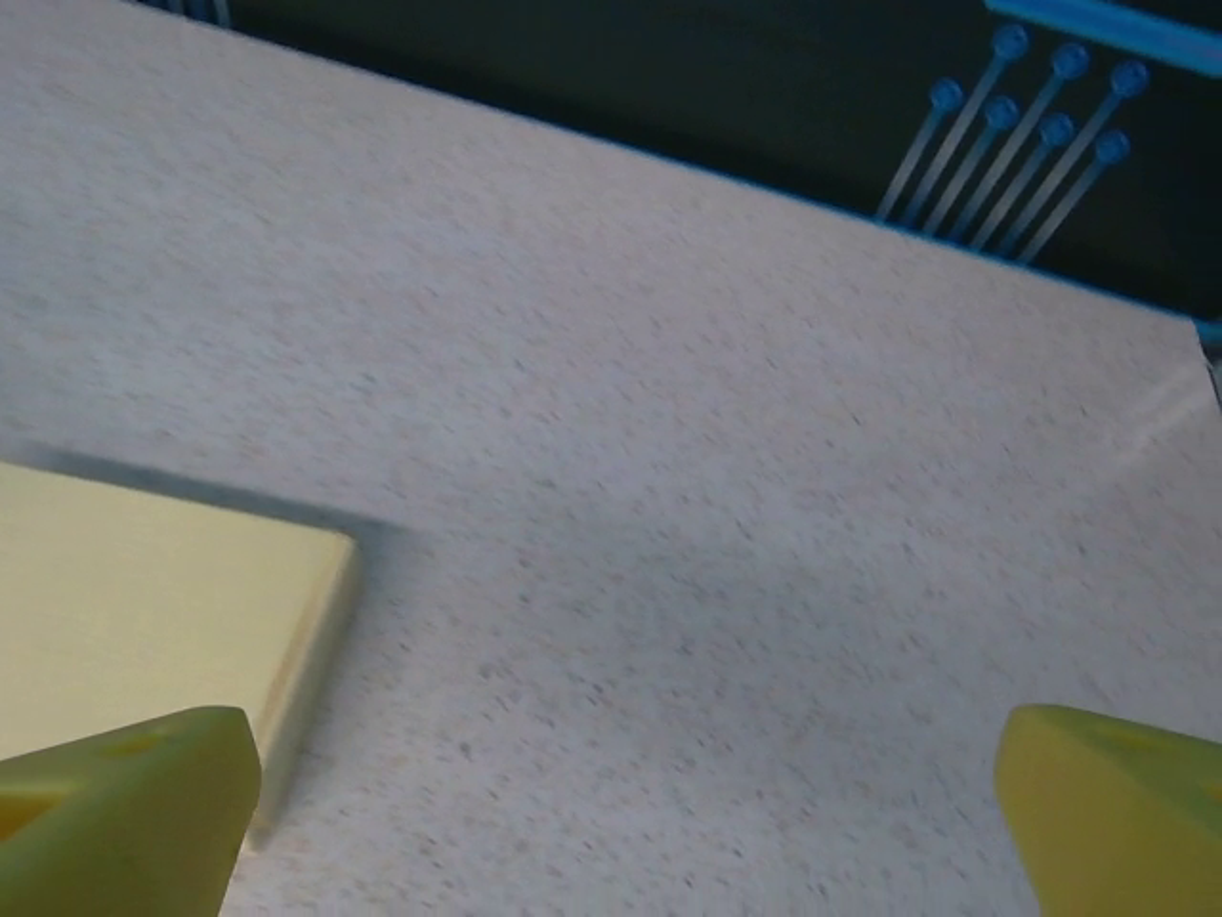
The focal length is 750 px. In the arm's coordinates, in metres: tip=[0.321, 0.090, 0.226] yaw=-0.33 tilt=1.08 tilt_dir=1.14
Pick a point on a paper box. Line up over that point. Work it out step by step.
Paper box: at (155, 583)
Going straight down, the gripper lands at: (519, 901)
Gap right in the image ≈ -0.140 m
Gap up in the image ≈ 0.095 m
Image right, in the arm's axes = (cos(yaw), sin(yaw)) = (cos(-0.33), sin(-0.33)) = (0.946, -0.324)
Image up, in the arm's axes = (-sin(yaw), cos(yaw)) = (0.324, 0.946)
Move = gap right × image right + gap up × image up = -0.140 × (0.946, -0.324) + 0.095 × (0.324, 0.946) = (-0.102, 0.135) m
Goal = tip + move = (0.321, 0.090) + (-0.102, 0.135) = (0.219, 0.225) m
Distance to move = √((-0.102)² + 0.135²) = 0.169 m
Lined up before moving (within 0.02 m)? 0.169 ≥ 0.02, so no
